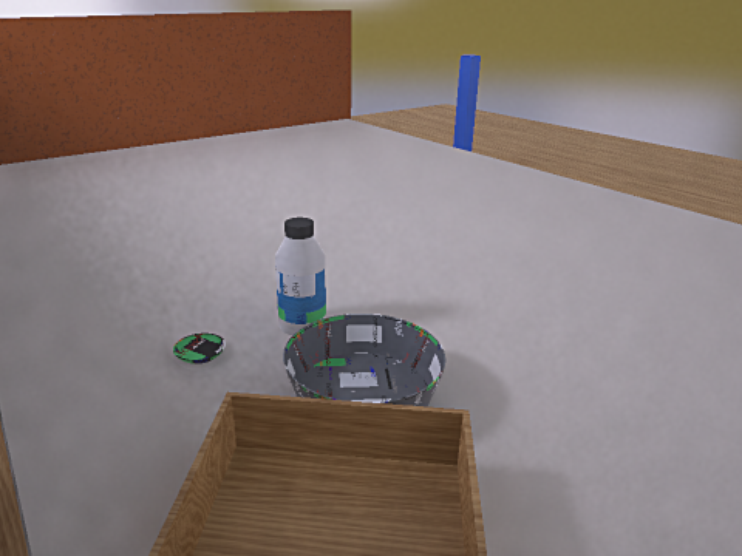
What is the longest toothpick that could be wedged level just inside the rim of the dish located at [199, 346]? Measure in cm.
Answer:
4.8
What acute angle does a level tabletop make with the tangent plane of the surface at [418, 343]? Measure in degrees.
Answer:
75
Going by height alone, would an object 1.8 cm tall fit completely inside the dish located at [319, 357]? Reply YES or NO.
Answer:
YES
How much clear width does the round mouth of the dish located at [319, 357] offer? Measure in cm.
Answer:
14.0
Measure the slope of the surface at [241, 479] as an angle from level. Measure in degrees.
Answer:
0
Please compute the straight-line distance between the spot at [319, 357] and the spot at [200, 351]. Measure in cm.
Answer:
12.4
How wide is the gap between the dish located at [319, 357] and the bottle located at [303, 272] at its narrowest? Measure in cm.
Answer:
4.2
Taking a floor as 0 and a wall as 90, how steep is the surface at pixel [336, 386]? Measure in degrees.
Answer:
0
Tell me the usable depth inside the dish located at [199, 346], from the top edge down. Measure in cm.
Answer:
0.6
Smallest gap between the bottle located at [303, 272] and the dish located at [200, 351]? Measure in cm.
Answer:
6.5
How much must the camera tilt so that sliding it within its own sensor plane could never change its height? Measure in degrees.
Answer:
64
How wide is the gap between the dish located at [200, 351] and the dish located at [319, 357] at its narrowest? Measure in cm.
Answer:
8.4
